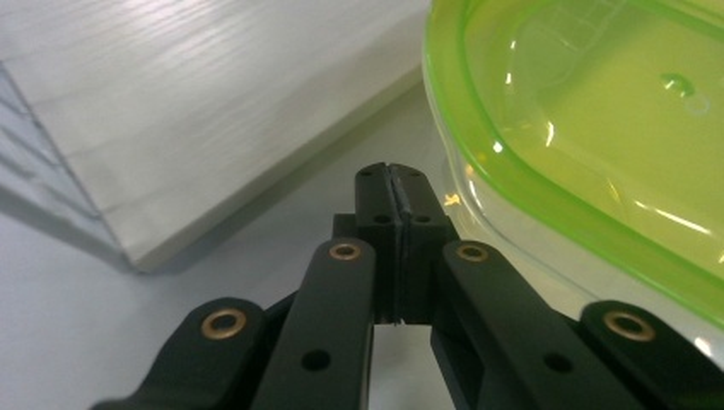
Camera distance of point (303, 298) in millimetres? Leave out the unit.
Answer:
63
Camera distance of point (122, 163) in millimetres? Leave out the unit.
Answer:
112
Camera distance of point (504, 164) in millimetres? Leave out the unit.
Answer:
123
